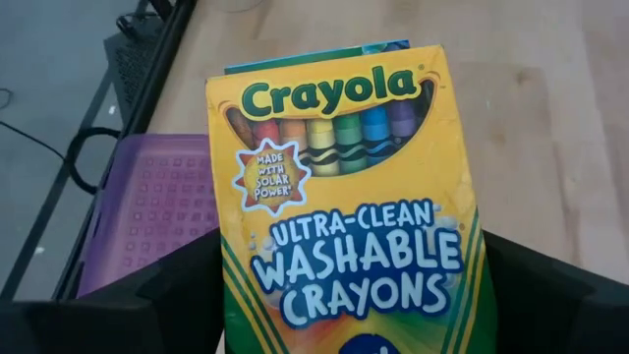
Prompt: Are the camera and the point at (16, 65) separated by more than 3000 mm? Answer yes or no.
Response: No.

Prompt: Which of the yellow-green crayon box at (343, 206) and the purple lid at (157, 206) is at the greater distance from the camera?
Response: That's the purple lid.

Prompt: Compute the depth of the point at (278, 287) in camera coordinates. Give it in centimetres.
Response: 8.1 cm from the camera.

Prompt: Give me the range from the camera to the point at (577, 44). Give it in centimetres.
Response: It's 36.7 cm away.

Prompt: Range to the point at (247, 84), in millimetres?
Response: About 92 mm.

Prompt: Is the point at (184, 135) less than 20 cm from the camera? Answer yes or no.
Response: No.

